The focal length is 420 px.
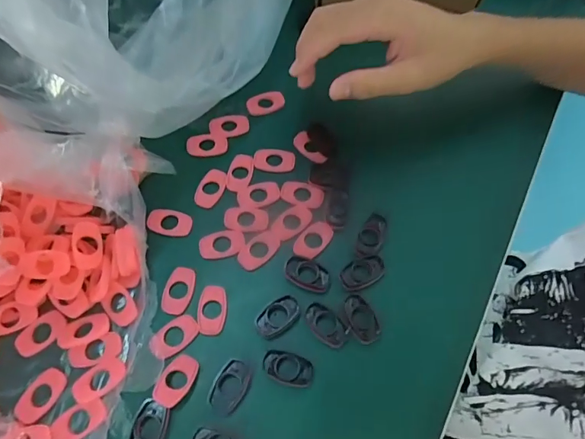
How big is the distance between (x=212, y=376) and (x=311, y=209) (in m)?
0.14

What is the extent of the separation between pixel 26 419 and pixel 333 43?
0.30 meters

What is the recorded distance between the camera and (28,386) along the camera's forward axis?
26.0cm

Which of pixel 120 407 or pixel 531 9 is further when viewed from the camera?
pixel 531 9

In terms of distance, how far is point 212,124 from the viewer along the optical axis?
1.160ft

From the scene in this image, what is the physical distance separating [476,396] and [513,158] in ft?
0.67

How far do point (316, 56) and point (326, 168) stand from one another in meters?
0.09

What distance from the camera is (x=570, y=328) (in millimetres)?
342

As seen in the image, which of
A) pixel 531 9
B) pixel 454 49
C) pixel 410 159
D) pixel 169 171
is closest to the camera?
pixel 454 49

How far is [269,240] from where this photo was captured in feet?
1.02

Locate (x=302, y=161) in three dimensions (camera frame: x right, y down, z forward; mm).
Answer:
(7, -47, 344)

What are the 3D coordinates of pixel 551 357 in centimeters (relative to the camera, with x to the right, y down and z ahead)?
(20.0, 10.7, 33.8)

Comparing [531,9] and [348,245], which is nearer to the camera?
[348,245]

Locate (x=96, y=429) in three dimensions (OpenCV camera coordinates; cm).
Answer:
(-11.9, 12.7, 25.1)

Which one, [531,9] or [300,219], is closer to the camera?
[300,219]

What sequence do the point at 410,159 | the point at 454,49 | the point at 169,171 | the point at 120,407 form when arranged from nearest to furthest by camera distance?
the point at 120,407 < the point at 454,49 < the point at 169,171 < the point at 410,159

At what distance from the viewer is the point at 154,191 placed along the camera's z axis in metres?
0.32

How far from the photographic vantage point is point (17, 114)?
0.28 m

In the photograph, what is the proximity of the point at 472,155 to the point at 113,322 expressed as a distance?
315mm

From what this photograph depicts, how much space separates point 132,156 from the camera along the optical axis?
0.31 m

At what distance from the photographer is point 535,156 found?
14.48 inches

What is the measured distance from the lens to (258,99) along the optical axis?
370 millimetres

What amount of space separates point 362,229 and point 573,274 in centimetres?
18.2
